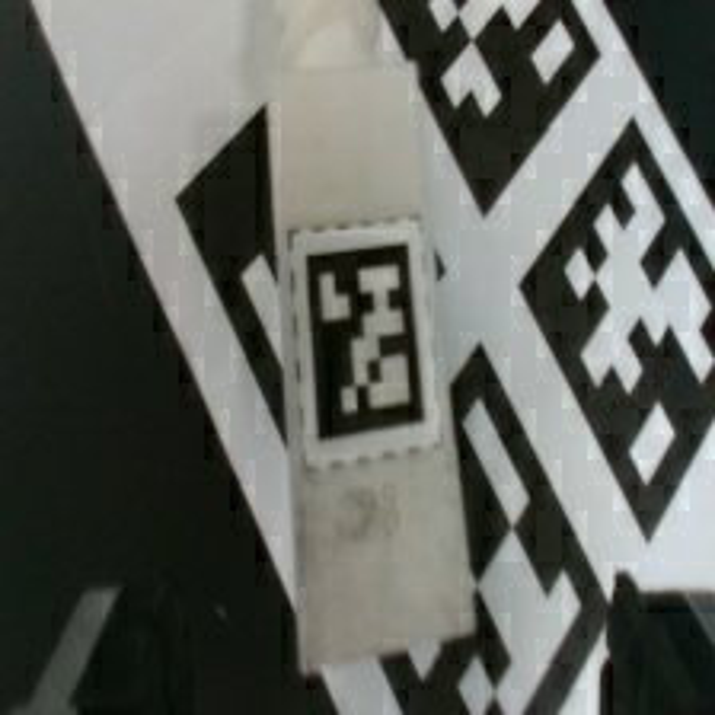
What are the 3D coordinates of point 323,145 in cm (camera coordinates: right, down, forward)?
(-0.7, -2.2, 9.6)

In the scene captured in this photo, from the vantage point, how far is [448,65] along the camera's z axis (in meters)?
0.137

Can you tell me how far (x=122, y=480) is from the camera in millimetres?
110

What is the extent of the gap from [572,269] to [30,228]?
0.132m

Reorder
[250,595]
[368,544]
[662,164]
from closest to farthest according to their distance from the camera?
[368,544], [250,595], [662,164]

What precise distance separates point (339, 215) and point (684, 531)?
99 mm

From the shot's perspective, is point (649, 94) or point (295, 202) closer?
point (295, 202)

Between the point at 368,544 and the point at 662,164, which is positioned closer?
the point at 368,544

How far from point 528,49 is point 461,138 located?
26 millimetres

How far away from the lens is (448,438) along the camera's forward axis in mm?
91

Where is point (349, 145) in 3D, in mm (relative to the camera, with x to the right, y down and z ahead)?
(-3, -22, 97)

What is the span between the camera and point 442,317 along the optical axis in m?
0.126

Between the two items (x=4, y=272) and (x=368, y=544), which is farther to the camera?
(x=4, y=272)

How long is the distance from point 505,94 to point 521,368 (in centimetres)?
4.4

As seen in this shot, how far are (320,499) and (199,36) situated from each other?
3.15 inches

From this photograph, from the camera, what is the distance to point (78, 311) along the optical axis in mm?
114

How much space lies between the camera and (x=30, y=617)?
10.4 centimetres

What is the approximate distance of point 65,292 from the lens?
11.5 centimetres

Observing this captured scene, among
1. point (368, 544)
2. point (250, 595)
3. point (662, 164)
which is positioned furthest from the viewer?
point (662, 164)

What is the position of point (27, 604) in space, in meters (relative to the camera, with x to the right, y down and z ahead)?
(-0.069, 0.029, 0.104)

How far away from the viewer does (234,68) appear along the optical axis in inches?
5.04

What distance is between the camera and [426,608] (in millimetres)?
85

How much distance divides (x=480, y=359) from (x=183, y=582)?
7.5 centimetres
